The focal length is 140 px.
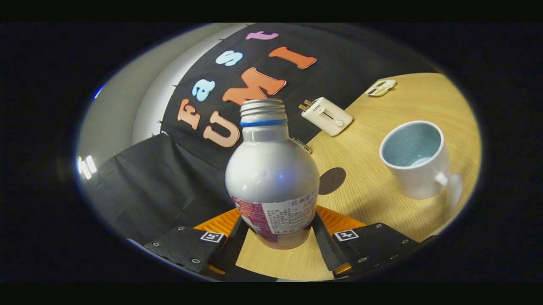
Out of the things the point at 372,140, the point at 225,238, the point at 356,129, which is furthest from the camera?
the point at 356,129

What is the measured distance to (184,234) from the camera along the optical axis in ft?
0.211

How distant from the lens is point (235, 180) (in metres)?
0.084

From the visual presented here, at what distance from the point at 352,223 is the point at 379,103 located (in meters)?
0.471

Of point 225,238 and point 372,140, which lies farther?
point 372,140

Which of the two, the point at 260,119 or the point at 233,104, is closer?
the point at 260,119

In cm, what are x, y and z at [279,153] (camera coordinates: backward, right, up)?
(-8.3, 0.3, 0.3)

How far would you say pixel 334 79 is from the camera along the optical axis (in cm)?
59.0

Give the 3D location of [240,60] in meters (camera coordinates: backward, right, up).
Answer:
(-0.620, -0.204, 0.680)

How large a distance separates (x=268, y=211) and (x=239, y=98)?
84.6 cm

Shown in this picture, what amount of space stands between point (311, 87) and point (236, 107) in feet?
1.548

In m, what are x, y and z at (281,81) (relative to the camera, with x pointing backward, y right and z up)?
(-0.665, 0.037, 0.494)

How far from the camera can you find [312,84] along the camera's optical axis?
64.1 centimetres

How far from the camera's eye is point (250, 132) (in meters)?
0.086

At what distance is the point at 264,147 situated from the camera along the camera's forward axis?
8.4cm

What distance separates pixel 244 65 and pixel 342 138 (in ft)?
2.371

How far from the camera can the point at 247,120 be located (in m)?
0.084

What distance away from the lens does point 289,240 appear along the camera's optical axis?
0.105m

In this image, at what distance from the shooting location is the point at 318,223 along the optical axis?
0.102 meters

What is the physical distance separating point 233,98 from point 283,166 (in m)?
0.852

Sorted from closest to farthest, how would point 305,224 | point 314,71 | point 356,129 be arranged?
point 305,224
point 356,129
point 314,71

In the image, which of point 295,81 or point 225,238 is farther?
point 295,81

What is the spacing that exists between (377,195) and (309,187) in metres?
0.172
